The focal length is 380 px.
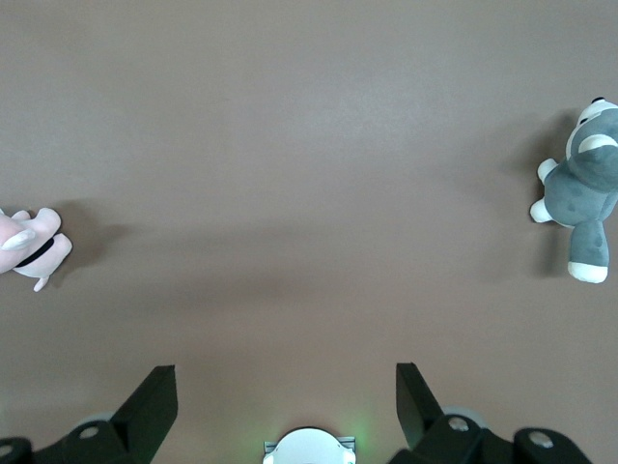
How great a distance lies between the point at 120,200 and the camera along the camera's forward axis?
0.674 m

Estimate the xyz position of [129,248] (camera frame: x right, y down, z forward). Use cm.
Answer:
(-33.7, 2.9, 69.1)

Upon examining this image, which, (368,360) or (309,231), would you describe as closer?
(309,231)

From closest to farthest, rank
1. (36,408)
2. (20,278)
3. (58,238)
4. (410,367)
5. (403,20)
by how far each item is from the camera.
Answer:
(410,367), (403,20), (58,238), (20,278), (36,408)

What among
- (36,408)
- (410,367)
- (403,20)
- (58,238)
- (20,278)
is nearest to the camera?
(410,367)

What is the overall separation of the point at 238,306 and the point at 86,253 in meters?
0.299

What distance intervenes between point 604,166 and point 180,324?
2.442 feet

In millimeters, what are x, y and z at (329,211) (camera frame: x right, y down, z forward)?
(33, -40, 676)

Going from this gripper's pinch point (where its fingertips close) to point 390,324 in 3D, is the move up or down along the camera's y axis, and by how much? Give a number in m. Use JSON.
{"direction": "down", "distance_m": 0.114}

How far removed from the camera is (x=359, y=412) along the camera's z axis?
75.3 centimetres

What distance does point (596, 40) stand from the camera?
0.618 m

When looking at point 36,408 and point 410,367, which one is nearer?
point 410,367

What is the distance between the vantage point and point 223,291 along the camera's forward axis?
2.316ft

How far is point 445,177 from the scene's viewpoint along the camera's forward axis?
26.11 inches

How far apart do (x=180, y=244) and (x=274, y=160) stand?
0.763ft

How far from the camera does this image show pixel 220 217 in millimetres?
679

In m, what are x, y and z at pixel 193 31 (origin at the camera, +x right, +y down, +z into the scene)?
(-0.197, -0.338, 0.620)

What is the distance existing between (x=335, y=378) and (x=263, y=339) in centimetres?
16.4

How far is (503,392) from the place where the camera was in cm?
74.3

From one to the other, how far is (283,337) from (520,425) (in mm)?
520

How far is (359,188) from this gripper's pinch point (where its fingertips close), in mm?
532

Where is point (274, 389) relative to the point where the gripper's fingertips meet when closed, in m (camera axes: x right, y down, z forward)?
(-0.062, 0.251, 0.581)

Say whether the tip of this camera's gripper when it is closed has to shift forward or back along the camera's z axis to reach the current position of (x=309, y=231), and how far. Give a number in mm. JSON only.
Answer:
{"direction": "forward", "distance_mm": 519}

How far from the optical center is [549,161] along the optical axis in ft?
2.111

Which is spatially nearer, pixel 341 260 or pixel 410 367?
pixel 410 367

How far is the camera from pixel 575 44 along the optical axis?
2.034 feet

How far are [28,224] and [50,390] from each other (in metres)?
0.361
